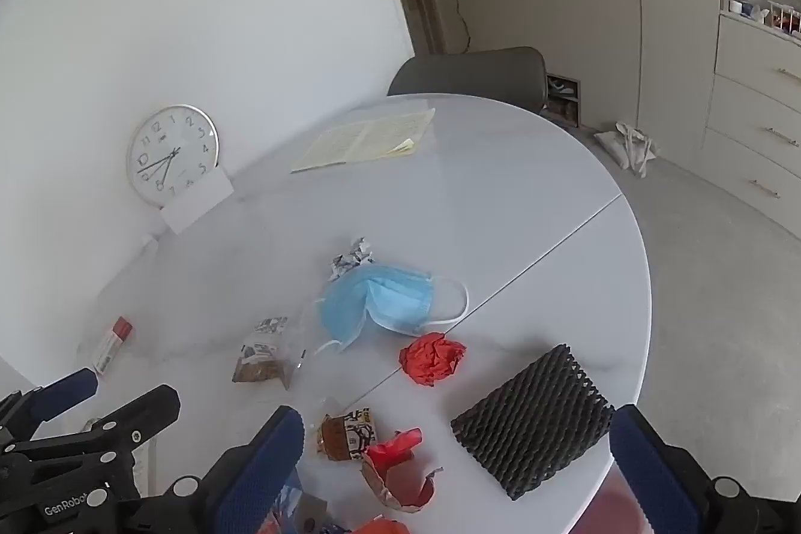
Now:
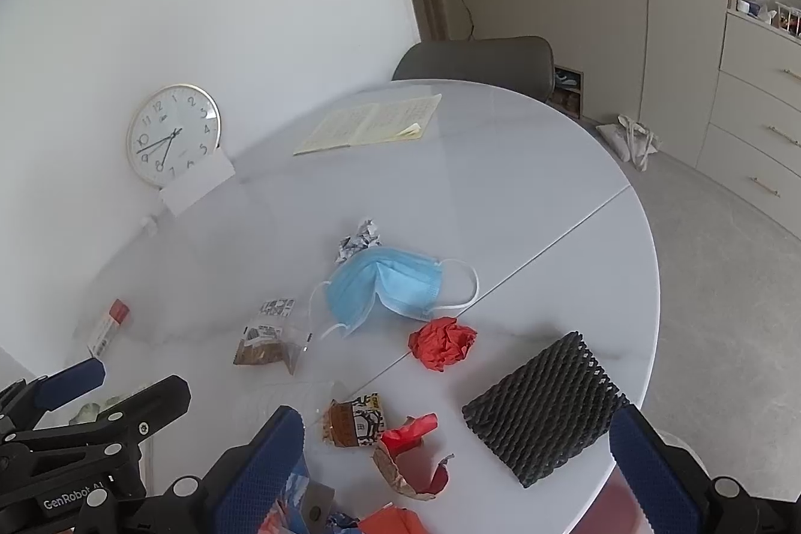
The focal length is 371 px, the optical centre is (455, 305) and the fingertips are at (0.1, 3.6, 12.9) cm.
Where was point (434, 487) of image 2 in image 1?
[421, 500]
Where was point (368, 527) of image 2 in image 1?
out of view
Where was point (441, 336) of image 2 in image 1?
[430, 352]
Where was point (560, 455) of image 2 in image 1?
[548, 468]
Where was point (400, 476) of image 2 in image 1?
[386, 489]
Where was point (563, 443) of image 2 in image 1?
[551, 456]
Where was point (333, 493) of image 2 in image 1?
[326, 505]
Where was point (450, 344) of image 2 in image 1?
[439, 359]
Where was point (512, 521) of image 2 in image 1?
[501, 532]
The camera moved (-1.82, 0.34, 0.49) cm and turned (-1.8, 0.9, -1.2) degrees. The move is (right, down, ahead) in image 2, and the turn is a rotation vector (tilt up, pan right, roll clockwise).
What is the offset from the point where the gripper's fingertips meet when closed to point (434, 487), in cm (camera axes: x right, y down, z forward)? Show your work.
Match in image 1: (421, 500)
Lens distortion: too large to triangulate
Depth ~ 27.1 cm
Right of the camera ~ -1.7 cm
Down from the camera ~ 14.5 cm
From the fingertips = (right, down, depth) - fingertips = (-1.7, 14.5, 27.1) - (0.1, 3.6, 12.9) = (-1.8, 10.9, 14.2) cm
Between the fingers? no
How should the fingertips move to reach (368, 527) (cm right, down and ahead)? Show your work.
Match in image 1: out of view, so can't triangulate
Depth ~ 26.9 cm
Right of the camera ~ -7.4 cm
Down from the camera ~ 18.9 cm
From the fingertips = (right, down, depth) - fingertips = (-7.4, 18.9, 26.9) - (0.1, 3.6, 12.9) = (-7.5, 15.3, 14.0) cm
Between the fingers? no
